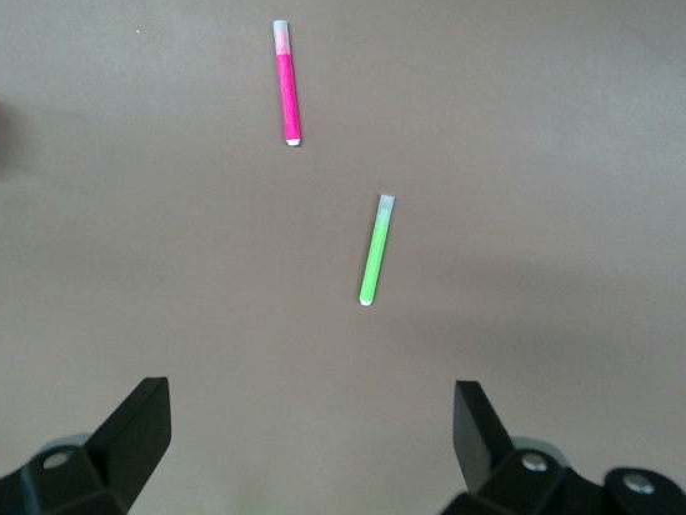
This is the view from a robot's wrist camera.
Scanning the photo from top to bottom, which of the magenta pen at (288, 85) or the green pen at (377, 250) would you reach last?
the green pen
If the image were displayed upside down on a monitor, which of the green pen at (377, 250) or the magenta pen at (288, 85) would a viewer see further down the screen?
the magenta pen
